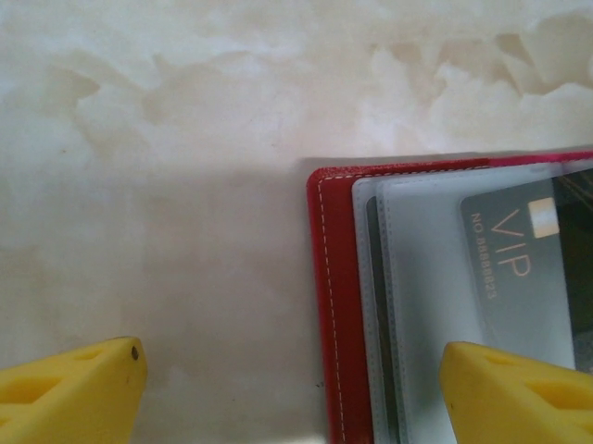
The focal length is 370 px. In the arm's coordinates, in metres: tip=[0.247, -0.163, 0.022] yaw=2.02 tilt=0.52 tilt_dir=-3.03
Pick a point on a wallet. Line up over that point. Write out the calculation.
Wallet: pixel (400, 291)
Spot straight below the gripper: (285, 344)
Error right in the picture ≈ 0.031 m
Error up in the picture ≈ 0.016 m
Picture right, in the arm's axes = (cos(yaw), sin(yaw)) = (cos(2.02), sin(2.02)) = (-0.434, 0.901)
Picture up, in the arm's axes = (-sin(yaw), cos(yaw)) = (-0.901, -0.434)
Move = error right × picture right + error up × picture up = 0.031 × (-0.434, 0.901) + 0.016 × (-0.901, -0.434) = (-0.028, 0.021) m
Target = tip + move = (0.247, -0.163) + (-0.028, 0.021) = (0.219, -0.142) m
Length of the move = √((-0.028)² + 0.021²) = 0.035 m
Lined up before moving (within 0.02 m)? 0.035 ≥ 0.02, so no
